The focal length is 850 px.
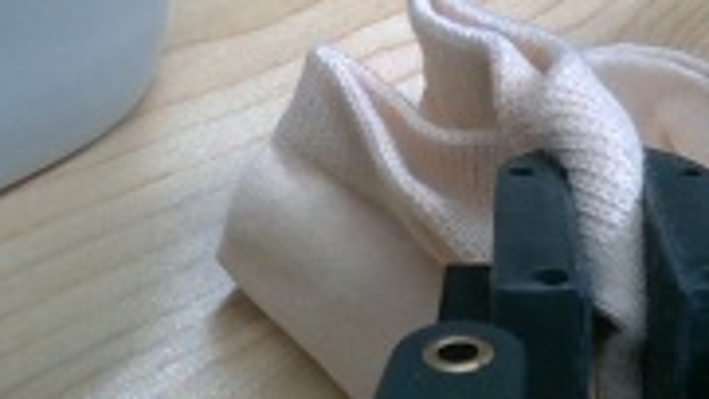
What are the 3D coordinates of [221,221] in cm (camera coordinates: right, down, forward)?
(-2.5, 0.4, 17.2)

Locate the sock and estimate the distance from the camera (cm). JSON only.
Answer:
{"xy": [468, 123], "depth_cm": 11.4}

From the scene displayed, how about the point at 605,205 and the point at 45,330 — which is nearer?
the point at 605,205

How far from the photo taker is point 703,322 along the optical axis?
72mm

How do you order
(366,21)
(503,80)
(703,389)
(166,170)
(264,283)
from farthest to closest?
(366,21) > (166,170) > (264,283) > (503,80) > (703,389)

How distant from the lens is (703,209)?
84 mm

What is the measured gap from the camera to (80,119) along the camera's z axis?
164 millimetres

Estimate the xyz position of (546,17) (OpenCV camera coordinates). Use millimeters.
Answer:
(53, -50, 227)

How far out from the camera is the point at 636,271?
8.7 centimetres

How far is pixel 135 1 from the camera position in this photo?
0.151 m

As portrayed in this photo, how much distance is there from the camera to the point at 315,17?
0.209m

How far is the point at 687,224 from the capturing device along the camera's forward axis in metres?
0.081

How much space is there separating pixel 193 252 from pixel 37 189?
0.030m

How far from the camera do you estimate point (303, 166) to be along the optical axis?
135mm

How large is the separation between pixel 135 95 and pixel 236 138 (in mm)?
22

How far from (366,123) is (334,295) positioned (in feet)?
0.087

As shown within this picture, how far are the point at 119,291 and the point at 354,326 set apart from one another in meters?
0.051

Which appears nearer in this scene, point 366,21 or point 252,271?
point 252,271
